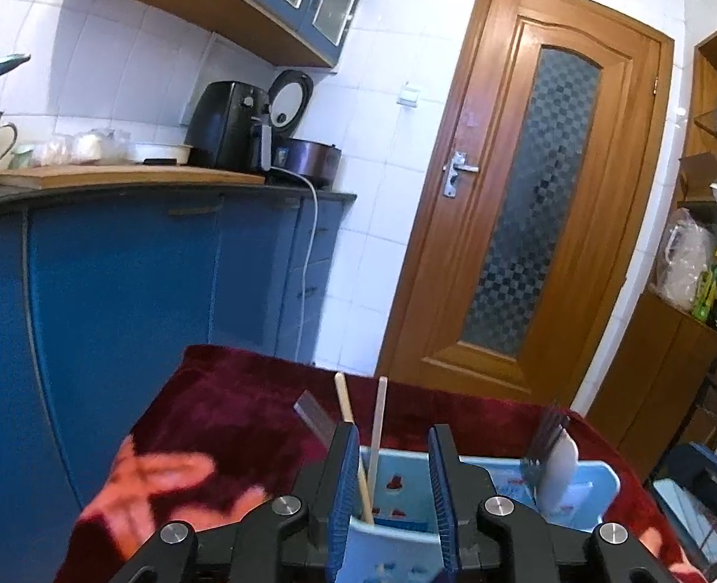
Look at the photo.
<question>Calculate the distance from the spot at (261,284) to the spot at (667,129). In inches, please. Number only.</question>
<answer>63.9</answer>
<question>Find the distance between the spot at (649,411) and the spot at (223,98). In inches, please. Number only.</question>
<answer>60.2</answer>
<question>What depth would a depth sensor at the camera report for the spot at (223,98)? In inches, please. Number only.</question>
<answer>37.1</answer>
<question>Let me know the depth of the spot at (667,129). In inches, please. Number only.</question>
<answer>40.1</answer>
